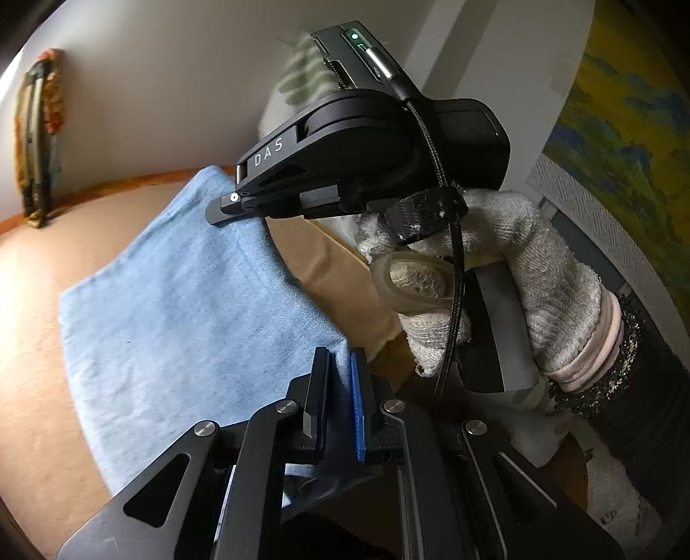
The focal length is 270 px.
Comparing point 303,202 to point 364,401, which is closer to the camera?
point 364,401

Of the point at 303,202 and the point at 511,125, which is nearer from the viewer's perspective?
the point at 303,202

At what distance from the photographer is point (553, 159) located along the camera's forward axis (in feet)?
2.58

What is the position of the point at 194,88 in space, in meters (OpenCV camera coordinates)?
(-0.308, -0.422, 0.375)

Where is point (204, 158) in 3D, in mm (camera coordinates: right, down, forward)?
(-328, -315, 523)

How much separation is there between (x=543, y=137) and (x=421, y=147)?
122.7 centimetres

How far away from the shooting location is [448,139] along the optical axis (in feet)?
0.31

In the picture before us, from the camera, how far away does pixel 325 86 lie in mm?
482

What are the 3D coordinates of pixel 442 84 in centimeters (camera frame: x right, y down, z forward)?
(42.6, -86.8, 82.2)

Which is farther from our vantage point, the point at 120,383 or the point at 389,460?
the point at 120,383

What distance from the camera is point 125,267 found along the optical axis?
0.580 ft

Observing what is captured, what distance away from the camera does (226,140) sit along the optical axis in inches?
21.12

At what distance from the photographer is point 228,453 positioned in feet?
0.21

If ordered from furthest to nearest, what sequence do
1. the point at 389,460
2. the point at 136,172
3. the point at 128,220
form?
the point at 136,172 > the point at 128,220 > the point at 389,460

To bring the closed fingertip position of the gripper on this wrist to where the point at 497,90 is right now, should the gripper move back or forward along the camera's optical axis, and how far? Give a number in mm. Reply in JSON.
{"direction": "forward", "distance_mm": 666}

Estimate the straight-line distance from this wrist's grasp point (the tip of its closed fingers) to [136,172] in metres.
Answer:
0.58

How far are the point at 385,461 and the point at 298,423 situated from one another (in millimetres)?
31

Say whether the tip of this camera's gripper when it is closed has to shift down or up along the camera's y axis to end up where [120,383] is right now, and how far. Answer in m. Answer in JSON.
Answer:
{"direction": "down", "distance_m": 0.029}

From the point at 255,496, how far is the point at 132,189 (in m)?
0.57

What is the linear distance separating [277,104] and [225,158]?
188 mm

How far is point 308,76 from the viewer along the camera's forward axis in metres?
0.48

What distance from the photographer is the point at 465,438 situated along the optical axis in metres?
0.06

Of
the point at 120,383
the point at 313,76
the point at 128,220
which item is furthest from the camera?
the point at 313,76

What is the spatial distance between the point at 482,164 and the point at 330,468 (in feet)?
0.47

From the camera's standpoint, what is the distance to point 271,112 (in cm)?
54.7

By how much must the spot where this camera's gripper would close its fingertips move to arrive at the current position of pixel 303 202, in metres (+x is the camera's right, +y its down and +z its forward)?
(-0.021, -0.084, 0.012)

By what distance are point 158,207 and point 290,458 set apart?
47.5 centimetres
